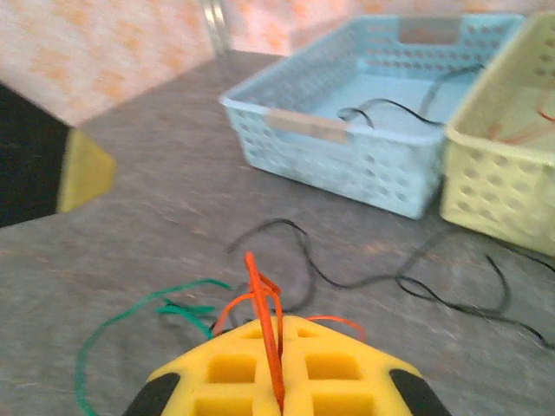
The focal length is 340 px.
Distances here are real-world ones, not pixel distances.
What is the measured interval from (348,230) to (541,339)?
143 mm

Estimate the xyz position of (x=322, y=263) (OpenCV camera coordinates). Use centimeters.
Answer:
(3.2, 4.6, 26.6)

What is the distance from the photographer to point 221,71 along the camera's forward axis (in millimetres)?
653

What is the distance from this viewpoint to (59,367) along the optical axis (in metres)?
0.235

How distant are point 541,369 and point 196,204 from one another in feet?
0.980

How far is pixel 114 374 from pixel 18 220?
14.6cm

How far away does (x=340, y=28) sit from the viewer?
0.454m

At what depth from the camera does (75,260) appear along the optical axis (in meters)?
0.316

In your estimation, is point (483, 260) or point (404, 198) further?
point (404, 198)

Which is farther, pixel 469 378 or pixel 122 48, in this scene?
pixel 122 48

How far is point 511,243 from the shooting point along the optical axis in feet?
0.813

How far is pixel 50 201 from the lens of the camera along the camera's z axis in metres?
0.135

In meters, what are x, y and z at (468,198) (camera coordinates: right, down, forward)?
(0.135, -0.005, 0.241)

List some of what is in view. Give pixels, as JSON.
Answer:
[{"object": "green cable", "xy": [127, 313]}, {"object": "red-orange cable", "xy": [259, 290]}]

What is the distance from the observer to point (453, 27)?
415mm

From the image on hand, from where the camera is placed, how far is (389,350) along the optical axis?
207 mm

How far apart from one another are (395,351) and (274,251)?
0.120 metres

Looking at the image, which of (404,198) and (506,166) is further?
(404,198)
